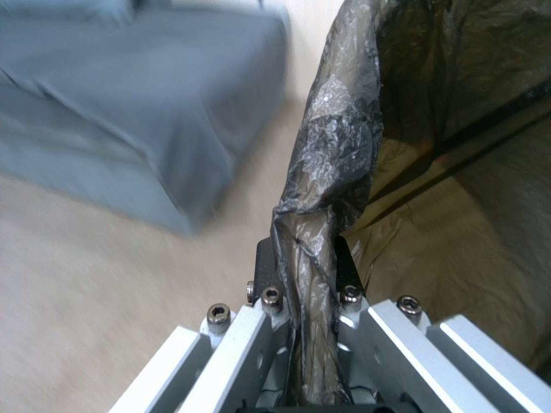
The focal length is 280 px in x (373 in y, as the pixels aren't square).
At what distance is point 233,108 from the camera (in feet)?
2.138

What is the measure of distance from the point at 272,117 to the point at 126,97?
1.742ft

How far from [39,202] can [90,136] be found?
0.315 metres

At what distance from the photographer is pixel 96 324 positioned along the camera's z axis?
1.672 ft

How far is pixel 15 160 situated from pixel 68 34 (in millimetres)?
342

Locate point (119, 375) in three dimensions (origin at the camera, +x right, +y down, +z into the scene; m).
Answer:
(-0.247, 0.199, 0.450)

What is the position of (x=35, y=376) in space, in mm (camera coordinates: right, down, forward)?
(-386, 201, 452)

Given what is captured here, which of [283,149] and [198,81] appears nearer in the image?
[198,81]

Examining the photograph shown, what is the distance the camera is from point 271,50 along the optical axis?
855mm

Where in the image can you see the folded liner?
[321, 189]

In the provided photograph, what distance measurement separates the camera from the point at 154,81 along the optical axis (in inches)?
21.67

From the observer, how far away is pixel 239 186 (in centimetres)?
78.5

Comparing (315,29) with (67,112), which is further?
(315,29)

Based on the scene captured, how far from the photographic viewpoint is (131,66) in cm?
59.5

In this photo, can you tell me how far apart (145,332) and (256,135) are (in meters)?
0.502

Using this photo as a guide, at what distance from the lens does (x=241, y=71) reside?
0.680m

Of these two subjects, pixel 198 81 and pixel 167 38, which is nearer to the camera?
pixel 198 81

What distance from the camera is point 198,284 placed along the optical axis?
56.6 centimetres
